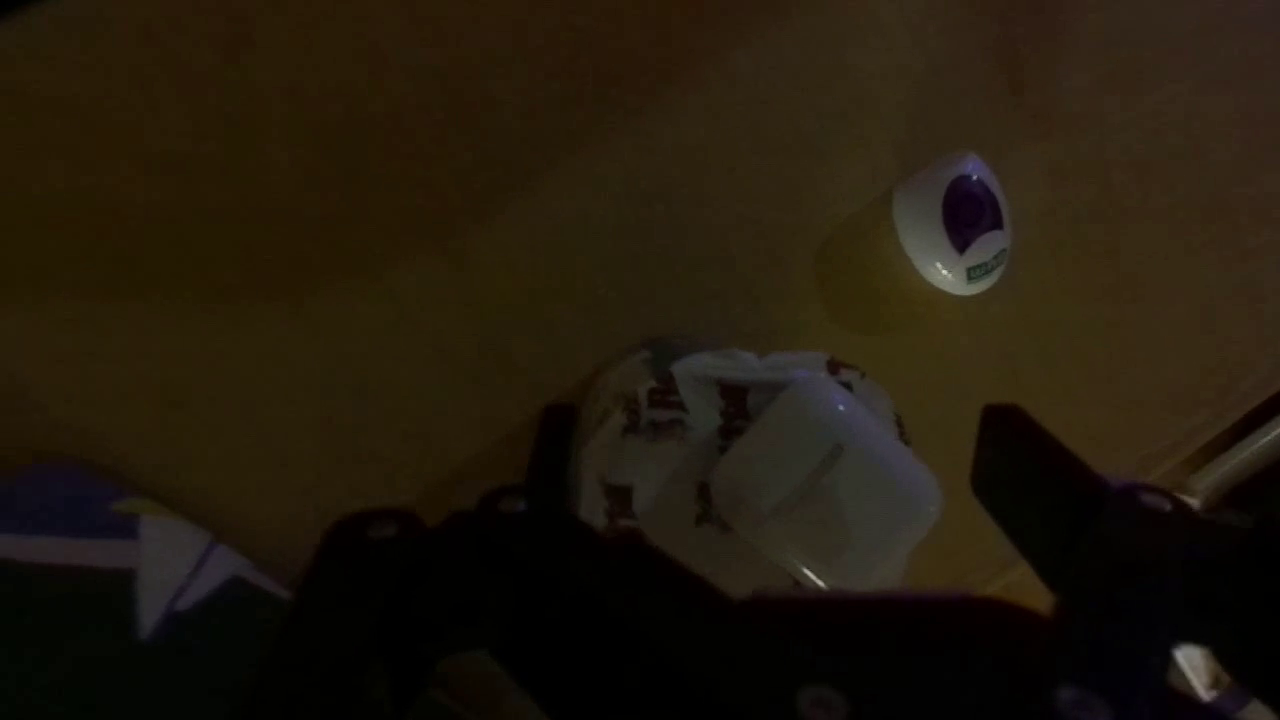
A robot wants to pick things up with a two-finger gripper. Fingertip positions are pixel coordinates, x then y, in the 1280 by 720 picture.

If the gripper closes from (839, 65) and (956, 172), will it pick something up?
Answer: No

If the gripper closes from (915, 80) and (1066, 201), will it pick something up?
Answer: No

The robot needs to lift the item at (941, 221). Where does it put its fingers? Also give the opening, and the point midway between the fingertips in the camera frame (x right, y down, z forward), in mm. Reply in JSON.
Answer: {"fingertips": [[880, 273], [1009, 186]], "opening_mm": 59, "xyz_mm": [112, -49, 272]}

